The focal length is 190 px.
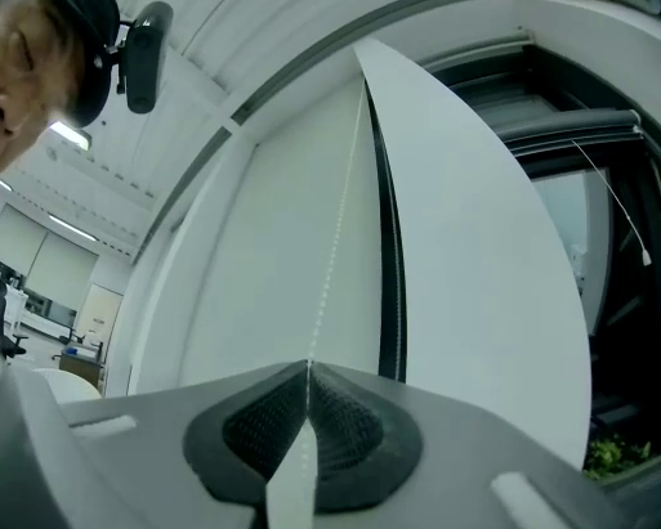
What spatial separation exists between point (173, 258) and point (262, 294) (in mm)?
489

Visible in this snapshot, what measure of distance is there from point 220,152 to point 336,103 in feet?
3.055

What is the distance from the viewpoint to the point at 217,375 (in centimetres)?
38.5

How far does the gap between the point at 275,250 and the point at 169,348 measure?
0.538 m

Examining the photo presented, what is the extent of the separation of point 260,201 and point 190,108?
4.061 feet

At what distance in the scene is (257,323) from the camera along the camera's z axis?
0.374 meters

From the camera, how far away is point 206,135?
103.9 centimetres

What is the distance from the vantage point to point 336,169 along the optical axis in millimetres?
445

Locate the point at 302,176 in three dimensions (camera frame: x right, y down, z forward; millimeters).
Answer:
(-78, -251, 523)

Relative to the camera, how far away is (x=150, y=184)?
1.585 metres

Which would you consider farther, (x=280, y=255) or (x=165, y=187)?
(x=165, y=187)

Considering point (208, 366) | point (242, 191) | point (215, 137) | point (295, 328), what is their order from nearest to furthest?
point (295, 328) → point (208, 366) → point (242, 191) → point (215, 137)

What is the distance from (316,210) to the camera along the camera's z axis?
419mm

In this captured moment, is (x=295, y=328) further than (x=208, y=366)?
No

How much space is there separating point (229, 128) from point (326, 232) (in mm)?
1212

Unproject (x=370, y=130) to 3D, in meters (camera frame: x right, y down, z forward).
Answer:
(0.108, -0.345, 0.445)

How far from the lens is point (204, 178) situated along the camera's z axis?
4.256 ft

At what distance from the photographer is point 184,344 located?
561 millimetres

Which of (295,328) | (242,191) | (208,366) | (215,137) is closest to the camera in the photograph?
(295,328)

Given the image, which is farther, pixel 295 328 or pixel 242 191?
pixel 242 191

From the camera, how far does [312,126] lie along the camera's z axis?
659 mm

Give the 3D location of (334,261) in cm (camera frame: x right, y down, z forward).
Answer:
(0.7, -0.4, 32.9)

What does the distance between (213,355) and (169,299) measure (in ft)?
1.043
